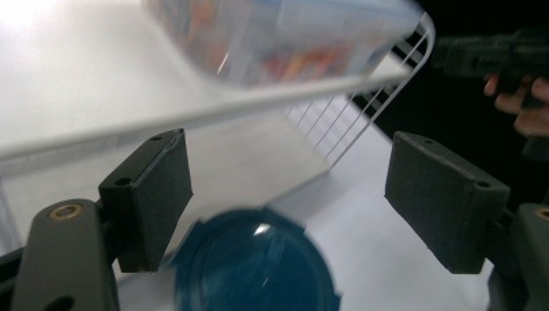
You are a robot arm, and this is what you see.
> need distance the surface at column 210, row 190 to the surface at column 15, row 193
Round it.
0.19 meters
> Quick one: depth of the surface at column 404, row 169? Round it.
0.10 meters
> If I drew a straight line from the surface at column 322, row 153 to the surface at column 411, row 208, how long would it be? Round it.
0.44 meters
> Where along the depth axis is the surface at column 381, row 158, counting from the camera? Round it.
0.61 meters
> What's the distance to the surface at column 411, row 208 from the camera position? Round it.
0.10 meters
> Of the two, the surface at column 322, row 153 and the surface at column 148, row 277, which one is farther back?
the surface at column 322, row 153
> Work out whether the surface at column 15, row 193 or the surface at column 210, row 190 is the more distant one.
the surface at column 210, row 190
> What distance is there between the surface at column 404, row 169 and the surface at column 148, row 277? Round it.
0.27 meters
